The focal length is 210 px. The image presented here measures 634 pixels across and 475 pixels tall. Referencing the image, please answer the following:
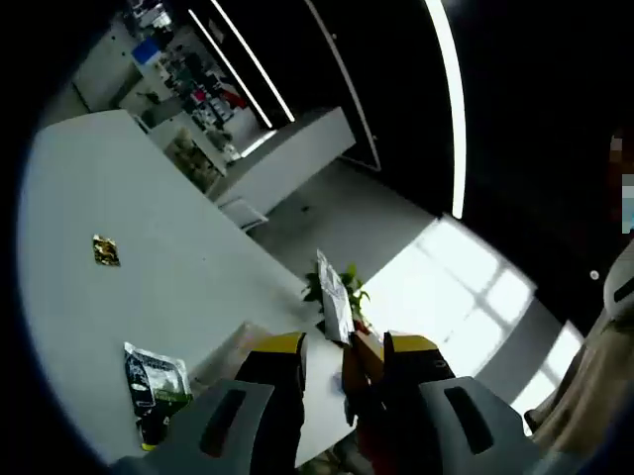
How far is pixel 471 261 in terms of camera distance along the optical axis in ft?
7.330

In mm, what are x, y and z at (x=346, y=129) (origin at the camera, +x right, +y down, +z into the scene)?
(126, -1666, 2720)

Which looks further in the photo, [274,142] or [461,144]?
[274,142]

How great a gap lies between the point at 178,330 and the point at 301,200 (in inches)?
129.05

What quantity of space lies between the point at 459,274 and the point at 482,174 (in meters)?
1.311

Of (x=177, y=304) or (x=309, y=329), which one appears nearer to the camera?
(x=177, y=304)

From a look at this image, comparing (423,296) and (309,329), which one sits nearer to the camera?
(309,329)

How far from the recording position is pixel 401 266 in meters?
2.497

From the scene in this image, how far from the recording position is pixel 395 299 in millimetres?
2327

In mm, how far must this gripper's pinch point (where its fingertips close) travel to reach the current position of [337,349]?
1112

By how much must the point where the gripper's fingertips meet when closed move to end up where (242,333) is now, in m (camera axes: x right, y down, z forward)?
(-0.114, 0.060, 0.098)

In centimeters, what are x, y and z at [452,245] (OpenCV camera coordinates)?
(147.3, 2.2, 241.9)

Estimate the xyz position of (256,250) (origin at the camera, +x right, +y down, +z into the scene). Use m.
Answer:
(-0.484, 0.039, 1.186)

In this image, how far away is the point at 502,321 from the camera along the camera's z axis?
5.686 ft

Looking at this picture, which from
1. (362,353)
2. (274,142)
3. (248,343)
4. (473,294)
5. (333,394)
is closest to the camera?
(362,353)

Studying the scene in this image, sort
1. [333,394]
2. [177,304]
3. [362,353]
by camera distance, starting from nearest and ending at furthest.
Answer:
[362,353], [177,304], [333,394]

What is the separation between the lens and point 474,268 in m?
2.175

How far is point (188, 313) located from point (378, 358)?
41.0cm

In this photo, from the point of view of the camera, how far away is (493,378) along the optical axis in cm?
144.0

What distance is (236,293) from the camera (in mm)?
615

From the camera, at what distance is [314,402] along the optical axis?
486 millimetres

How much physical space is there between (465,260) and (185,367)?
8.987 ft

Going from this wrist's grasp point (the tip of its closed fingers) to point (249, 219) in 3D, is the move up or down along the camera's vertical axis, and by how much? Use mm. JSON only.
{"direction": "up", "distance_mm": 223}

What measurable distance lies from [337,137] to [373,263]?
1833 mm

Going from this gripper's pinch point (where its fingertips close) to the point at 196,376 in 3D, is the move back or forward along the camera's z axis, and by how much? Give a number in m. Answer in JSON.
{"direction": "forward", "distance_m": 0.092}

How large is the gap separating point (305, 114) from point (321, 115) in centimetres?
35.7

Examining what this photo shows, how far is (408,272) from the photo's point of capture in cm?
243.5
